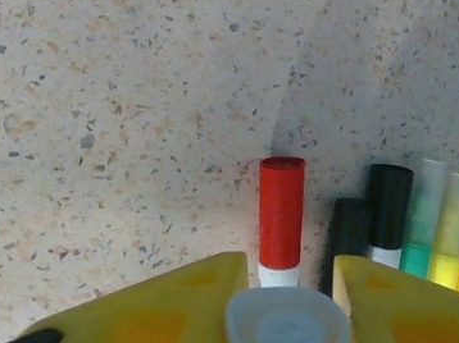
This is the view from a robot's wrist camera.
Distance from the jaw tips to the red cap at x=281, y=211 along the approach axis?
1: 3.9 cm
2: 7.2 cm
2
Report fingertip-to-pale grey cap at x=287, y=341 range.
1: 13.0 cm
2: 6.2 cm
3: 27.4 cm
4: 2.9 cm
4
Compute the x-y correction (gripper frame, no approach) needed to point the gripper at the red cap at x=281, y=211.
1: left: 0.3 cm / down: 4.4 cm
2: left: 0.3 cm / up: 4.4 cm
1
